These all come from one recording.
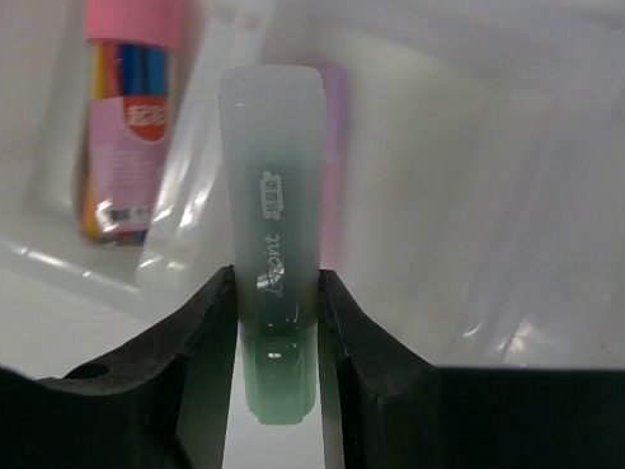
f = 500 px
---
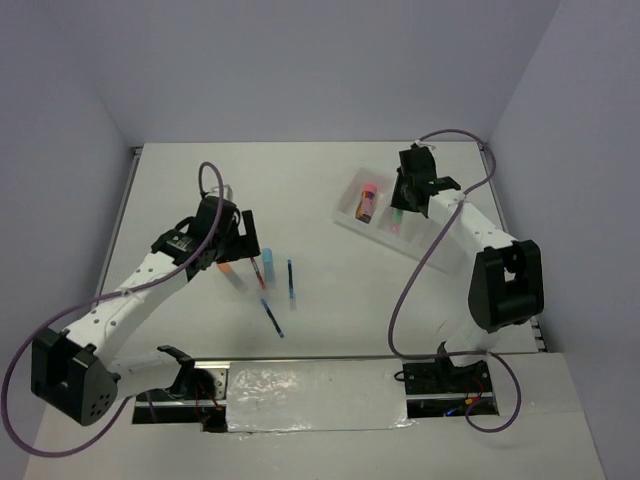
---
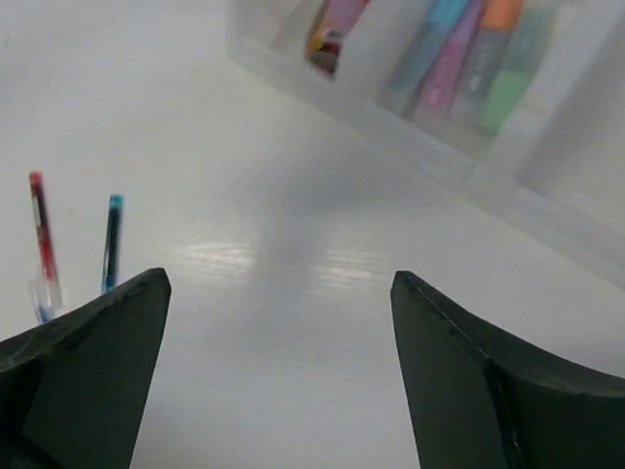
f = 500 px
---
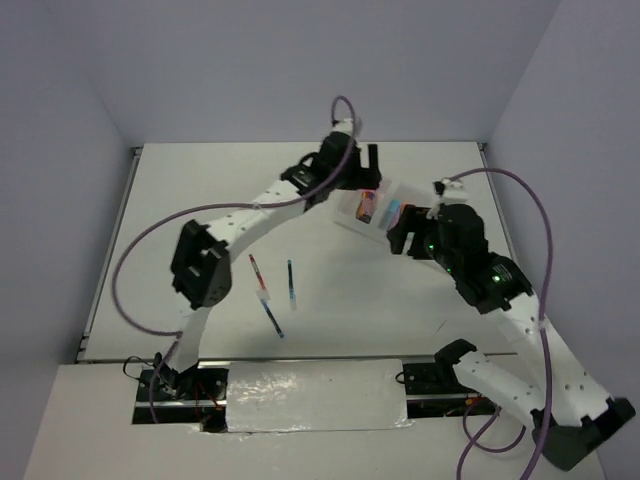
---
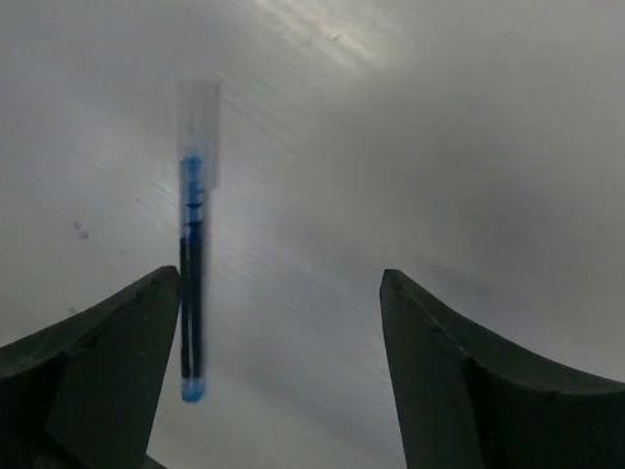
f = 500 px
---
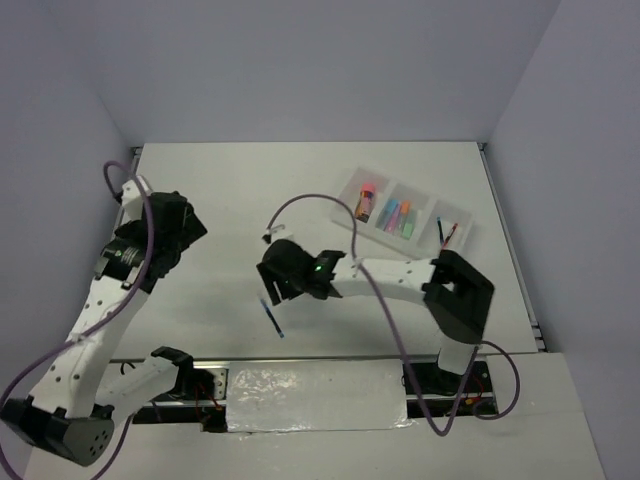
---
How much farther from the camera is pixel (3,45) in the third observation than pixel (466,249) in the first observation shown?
0.270 meters
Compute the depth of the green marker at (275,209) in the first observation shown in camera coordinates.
0.123 meters
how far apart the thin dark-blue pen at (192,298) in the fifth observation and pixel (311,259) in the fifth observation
0.055 meters
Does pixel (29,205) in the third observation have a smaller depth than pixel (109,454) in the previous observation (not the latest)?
no
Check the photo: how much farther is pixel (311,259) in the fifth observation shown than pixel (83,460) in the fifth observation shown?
0.121 meters
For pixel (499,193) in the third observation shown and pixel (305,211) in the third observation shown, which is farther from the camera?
pixel (305,211) in the third observation shown
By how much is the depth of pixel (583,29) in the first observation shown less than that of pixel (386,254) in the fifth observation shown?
0.034 meters
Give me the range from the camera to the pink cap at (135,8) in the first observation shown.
0.212 meters
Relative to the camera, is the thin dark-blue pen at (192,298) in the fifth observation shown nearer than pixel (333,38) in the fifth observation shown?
no
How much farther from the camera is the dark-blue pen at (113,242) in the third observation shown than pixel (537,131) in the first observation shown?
0.209 meters
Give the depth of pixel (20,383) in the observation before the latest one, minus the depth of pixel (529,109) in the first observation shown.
-0.176 meters
